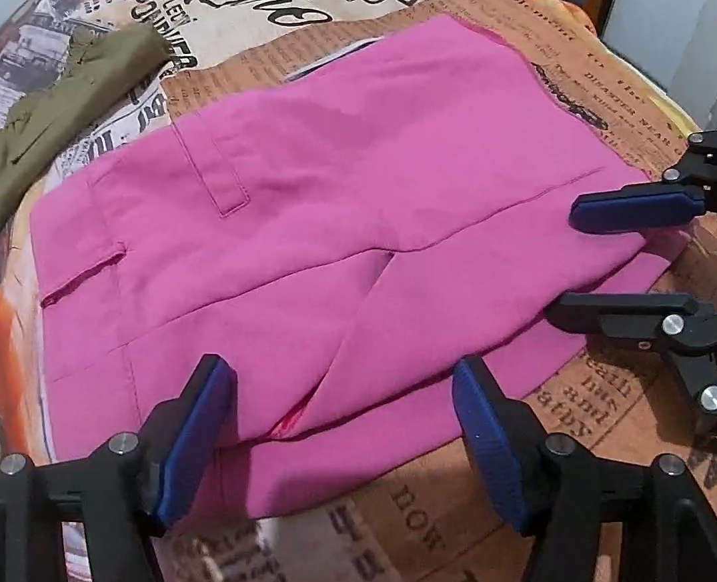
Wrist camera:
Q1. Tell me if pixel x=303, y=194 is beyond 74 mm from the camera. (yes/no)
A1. yes

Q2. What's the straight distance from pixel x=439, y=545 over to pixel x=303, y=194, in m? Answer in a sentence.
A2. The distance separating pixel x=439, y=545 and pixel x=303, y=194 is roughly 0.144 m.

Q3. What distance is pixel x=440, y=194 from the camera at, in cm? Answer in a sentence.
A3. The distance from the camera to pixel x=440, y=194 is 17.6 cm.

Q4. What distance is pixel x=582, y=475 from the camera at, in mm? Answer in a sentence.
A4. In this image, the depth of pixel x=582, y=475 is roughly 65 mm.

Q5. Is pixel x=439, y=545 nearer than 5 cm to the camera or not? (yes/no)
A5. no

